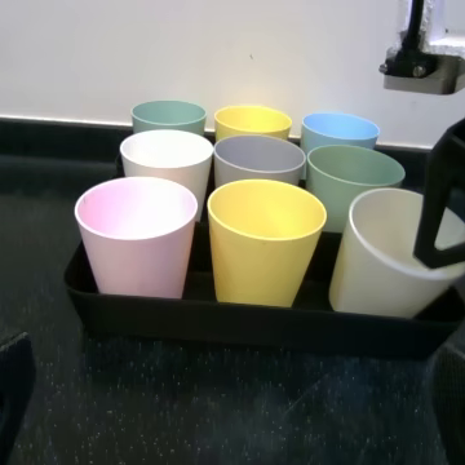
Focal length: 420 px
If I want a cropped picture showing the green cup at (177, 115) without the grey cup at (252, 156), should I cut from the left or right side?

right

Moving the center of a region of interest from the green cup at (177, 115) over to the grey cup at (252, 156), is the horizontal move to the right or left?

right

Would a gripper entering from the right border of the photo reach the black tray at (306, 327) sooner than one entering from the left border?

yes

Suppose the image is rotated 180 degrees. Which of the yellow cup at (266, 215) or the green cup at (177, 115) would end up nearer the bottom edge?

the green cup

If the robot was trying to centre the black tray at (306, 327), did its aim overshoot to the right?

no

